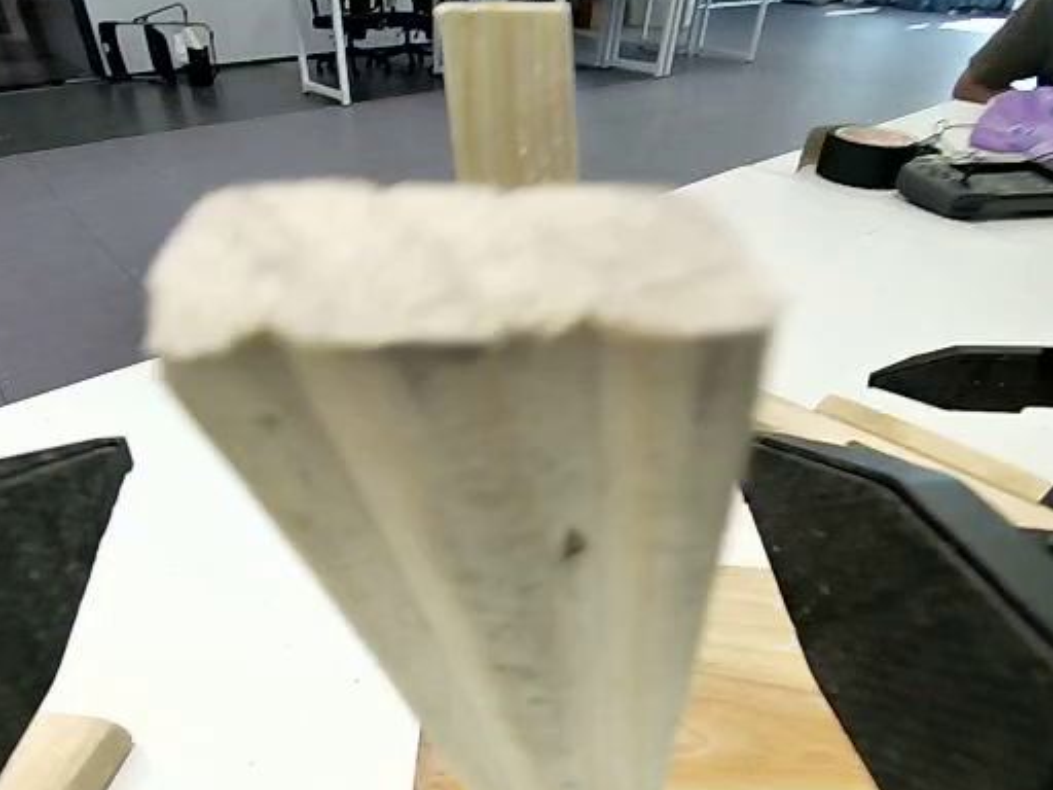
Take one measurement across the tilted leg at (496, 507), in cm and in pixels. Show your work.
Physical size ≈ 6.4 cm
Endpoints: (216, 449), (718, 553)
Size in pixels = √((718 - 216)² + (553 - 449)²) = 513 px
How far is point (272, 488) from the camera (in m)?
0.06
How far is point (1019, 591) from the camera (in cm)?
5.2
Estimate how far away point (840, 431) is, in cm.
37.0
